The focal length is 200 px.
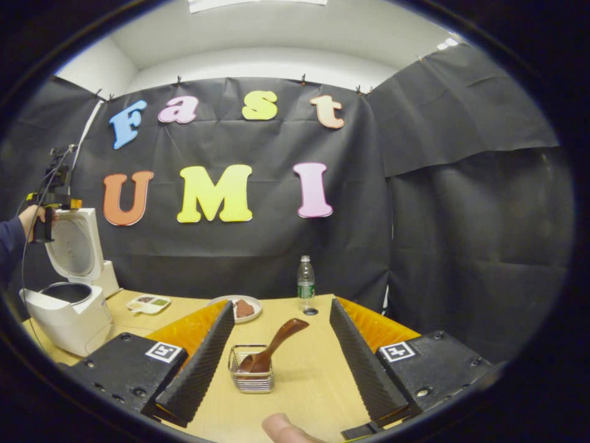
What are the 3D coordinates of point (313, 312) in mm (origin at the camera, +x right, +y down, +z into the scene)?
(70, 350, 609)

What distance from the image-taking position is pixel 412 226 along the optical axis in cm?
82.5

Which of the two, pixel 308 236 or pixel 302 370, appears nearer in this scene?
pixel 302 370

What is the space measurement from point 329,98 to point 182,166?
938mm

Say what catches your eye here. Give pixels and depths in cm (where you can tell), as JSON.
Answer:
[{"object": "bench", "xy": [309, 375]}, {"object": "plate", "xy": [236, 307]}, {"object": "compartment tray", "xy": [148, 304], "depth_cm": 52.4}, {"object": "water bottle", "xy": [306, 282]}]

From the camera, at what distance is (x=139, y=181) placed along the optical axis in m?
0.714

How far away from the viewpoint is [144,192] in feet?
2.381

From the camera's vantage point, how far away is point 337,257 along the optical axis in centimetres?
92.9

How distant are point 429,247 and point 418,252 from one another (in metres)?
0.068

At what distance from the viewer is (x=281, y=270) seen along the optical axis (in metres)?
0.867

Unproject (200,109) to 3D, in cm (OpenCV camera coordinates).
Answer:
(-48.7, -68.2, 79.8)

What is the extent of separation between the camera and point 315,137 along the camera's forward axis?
0.927 metres

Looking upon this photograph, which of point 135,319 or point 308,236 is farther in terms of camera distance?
point 308,236

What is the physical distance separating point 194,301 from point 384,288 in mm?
969

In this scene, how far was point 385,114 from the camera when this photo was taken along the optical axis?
35.14 inches

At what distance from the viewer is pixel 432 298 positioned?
65.6 centimetres

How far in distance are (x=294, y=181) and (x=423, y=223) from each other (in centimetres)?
64.0

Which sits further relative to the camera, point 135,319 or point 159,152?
point 159,152
